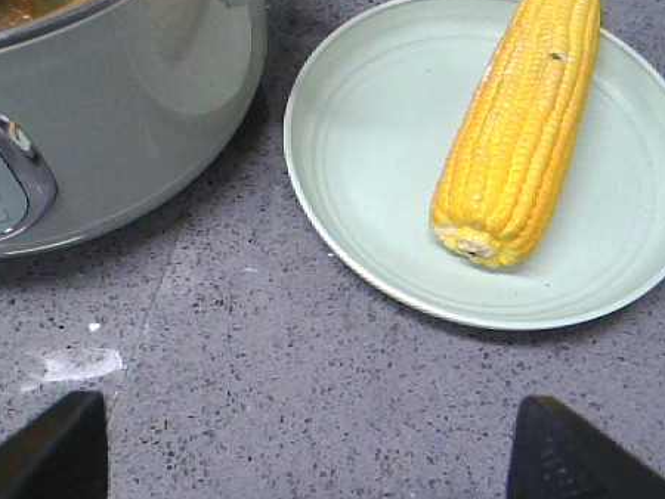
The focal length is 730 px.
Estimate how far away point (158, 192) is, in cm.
31.2
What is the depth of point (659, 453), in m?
0.31
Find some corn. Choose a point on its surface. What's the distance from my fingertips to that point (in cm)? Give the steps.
Where the fingertips would meet: at (317, 447), depth: about 12.0 cm
Corn: at (495, 198), depth: about 30.5 cm
Forward = object depth - fingertip depth = 30.5 - 12.0 = 18.5 cm
Right of the fingertips: about 7.4 cm
Down from the fingertips: about -5.8 cm
Straight-line distance = sqrt(forward^2 + right^2 + down^2) = sqrt(18.5^2 + 7.4^2 + (-5.8)^2) = 20.8 cm
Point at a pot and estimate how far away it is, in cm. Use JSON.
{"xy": [28, 136], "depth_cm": 25.0}
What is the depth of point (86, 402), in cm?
11.1
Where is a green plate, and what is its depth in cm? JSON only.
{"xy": [380, 96], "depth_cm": 37.8}
